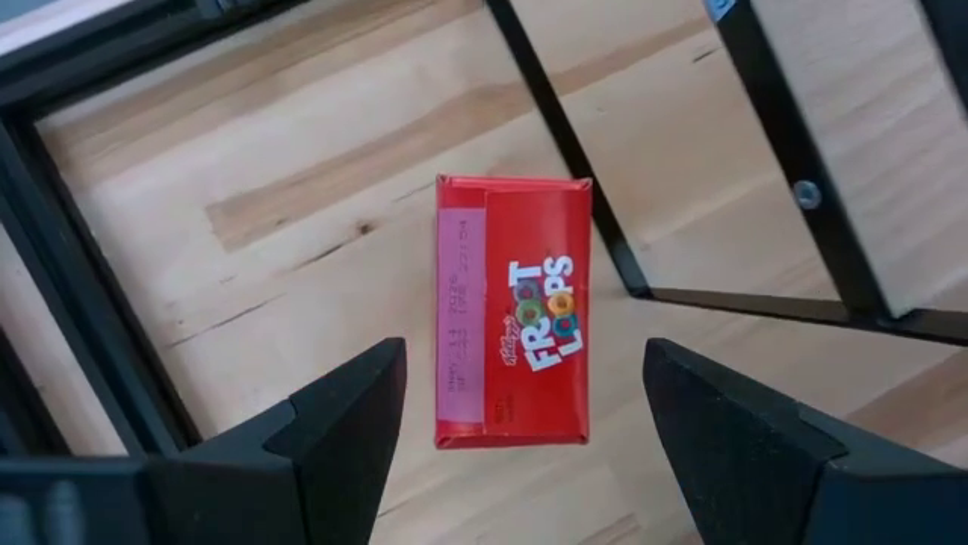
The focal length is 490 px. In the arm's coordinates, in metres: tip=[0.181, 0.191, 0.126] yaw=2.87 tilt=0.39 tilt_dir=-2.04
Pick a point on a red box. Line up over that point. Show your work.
Red box: at (511, 221)
Where the gripper would land: (522, 353)
Offset right in the image ≈ -0.002 m
Offset up in the image ≈ 0.034 m
Image right, in the arm's axes = (cos(yaw), sin(yaw)) = (cos(2.87), sin(2.87)) = (-0.963, 0.268)
Image up, in the arm's axes = (-sin(yaw), cos(yaw)) = (-0.268, -0.963)
Move = offset right · image right + offset up · image up = -0.002 · (-0.963, 0.268) + 0.034 · (-0.268, -0.963) = (-0.007, -0.033) m
New position = tip + move = (0.181, 0.191) + (-0.007, -0.033) = (0.174, 0.158) m
Length of the move = √((-0.007)² + (-0.033)²) = 0.034 m
Lined up already (within 0.02 m)? 0.034 ≥ 0.02, so no
